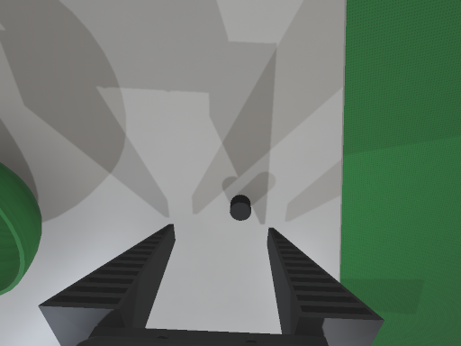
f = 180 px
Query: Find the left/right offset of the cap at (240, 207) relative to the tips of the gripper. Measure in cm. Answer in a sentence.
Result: To line the gripper up with the cap at (240, 207), it needs to move 1.5 cm to the right.
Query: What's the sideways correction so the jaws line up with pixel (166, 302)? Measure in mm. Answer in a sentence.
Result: Compared with the fingertips, pixel (166, 302) sits off to the side by 60 mm to the left.
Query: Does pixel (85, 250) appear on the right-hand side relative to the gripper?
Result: no
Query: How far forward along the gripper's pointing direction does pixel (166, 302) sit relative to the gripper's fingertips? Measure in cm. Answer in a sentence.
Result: Looking down the gripper's axis, the fingertips are behind pixel (166, 302) by 1.1 cm.
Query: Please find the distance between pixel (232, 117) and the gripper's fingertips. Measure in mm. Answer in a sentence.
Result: The straight-line distance between the gripper tips and pixel (232, 117) is 87 mm.
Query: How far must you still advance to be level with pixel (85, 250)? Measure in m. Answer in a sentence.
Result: Moving straight along its axis, the tool tip reaches the level of pixel (85, 250) after 0.013 m.
